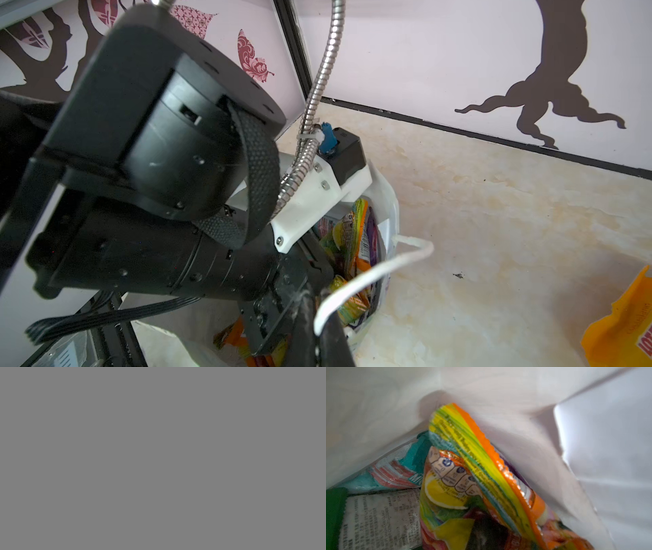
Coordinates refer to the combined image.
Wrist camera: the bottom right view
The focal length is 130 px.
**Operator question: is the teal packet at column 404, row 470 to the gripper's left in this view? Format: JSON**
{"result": true}

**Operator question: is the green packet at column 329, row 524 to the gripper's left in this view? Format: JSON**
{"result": true}

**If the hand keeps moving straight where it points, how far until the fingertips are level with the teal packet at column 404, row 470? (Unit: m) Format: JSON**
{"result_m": 0.05}

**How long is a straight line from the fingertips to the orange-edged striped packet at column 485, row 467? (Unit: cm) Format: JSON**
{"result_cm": 5}

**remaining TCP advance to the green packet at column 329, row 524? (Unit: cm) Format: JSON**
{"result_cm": 1}

